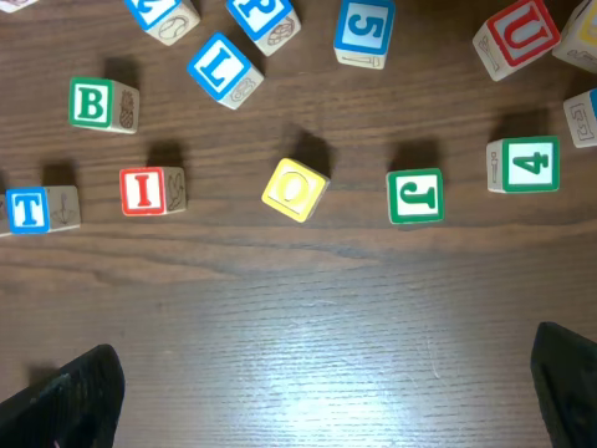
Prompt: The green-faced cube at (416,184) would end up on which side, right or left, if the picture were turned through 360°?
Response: Right

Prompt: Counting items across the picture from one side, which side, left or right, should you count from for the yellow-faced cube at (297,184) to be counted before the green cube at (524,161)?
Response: Left

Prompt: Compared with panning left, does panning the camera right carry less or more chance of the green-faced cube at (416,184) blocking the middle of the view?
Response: More

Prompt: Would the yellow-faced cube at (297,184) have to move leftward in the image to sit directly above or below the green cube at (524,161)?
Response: No

